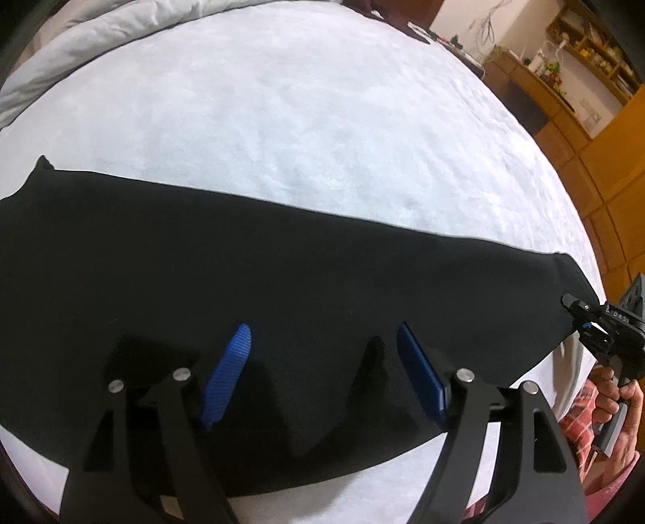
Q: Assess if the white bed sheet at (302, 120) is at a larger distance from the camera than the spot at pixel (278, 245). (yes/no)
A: Yes.
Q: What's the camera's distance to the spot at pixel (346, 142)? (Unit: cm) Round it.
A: About 22 cm.
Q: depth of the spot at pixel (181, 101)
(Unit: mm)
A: About 193 mm.
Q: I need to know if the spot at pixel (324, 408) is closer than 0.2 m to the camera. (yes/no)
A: Yes.
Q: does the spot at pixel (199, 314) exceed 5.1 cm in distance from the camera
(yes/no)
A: Yes.
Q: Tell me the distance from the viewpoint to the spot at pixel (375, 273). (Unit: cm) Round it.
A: About 16 cm.
